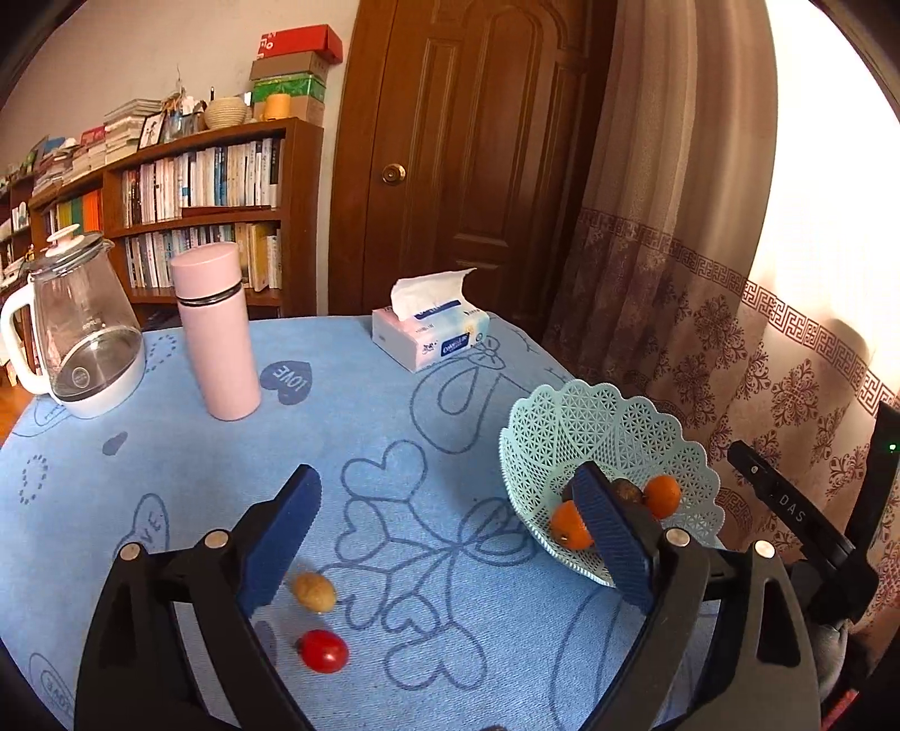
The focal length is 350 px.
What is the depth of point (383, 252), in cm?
109.9
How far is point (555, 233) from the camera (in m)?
1.085
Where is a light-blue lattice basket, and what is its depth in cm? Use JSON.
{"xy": [573, 425], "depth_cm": 32.7}
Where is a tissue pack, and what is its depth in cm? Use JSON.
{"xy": [439, 331], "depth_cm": 39.9}
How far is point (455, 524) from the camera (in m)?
0.246
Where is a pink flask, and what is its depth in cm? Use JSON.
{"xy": [207, 273], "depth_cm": 21.3}
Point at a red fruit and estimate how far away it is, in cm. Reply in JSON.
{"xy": [323, 650], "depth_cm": 13.5}
